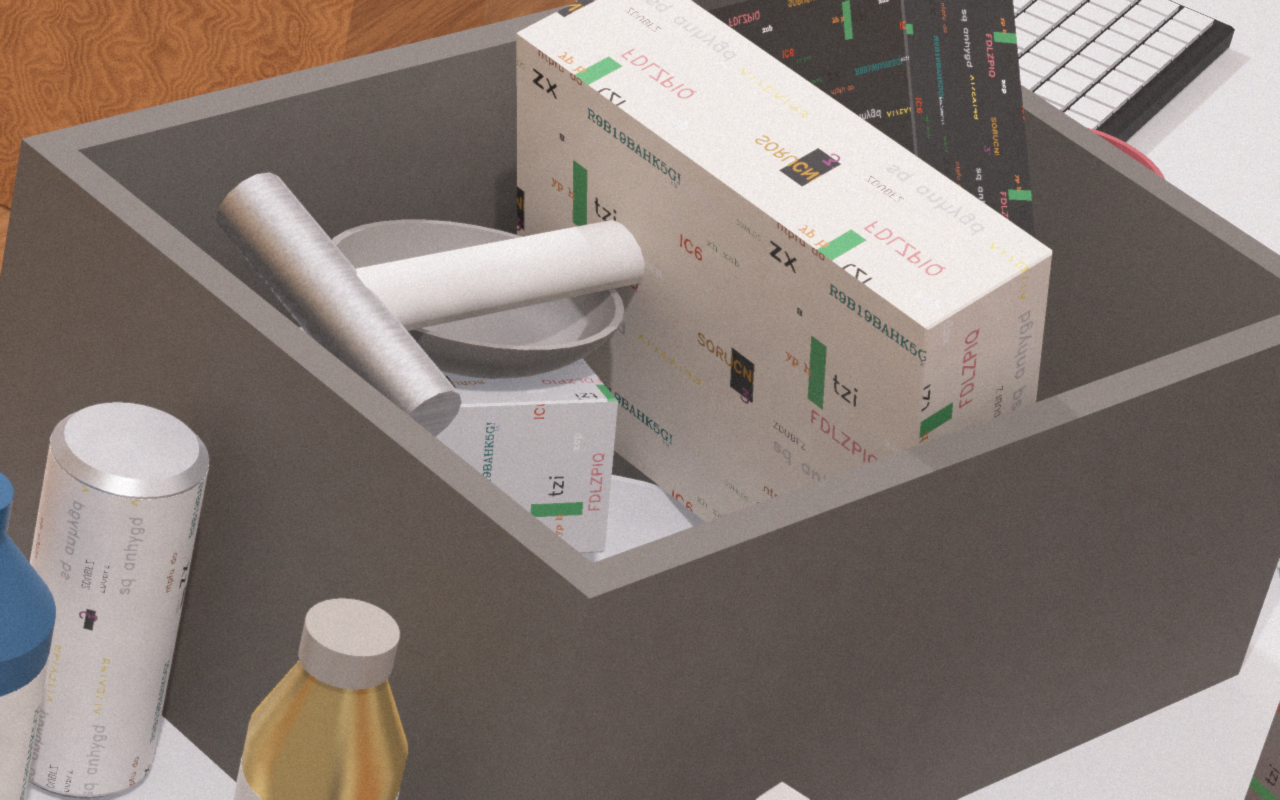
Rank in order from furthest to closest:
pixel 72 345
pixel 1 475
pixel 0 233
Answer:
pixel 0 233
pixel 72 345
pixel 1 475

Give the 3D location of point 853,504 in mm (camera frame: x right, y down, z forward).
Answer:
(71, 35, 1451)

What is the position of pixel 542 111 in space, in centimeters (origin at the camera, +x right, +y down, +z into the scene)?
(-3.6, -10.5, 159.8)

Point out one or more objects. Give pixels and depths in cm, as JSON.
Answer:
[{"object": "bottle", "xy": [330, 714], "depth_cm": 137.3}]

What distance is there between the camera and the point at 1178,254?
1675 millimetres

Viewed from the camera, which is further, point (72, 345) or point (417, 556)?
point (72, 345)

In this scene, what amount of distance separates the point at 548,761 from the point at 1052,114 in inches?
16.90

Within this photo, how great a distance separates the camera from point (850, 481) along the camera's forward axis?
4.790 feet

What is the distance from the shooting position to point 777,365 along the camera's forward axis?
5.100 feet

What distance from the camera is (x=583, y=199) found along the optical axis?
1.604m

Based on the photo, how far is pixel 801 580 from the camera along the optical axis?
1.454m

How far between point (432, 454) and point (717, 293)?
0.180 m

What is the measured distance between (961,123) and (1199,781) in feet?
0.872

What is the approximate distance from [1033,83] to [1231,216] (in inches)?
4.53

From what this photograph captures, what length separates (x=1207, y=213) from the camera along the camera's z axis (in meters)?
1.673

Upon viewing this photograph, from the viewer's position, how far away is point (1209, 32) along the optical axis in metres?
2.172

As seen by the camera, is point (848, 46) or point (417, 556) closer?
point (417, 556)

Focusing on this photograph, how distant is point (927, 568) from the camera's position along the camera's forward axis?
59.37 inches
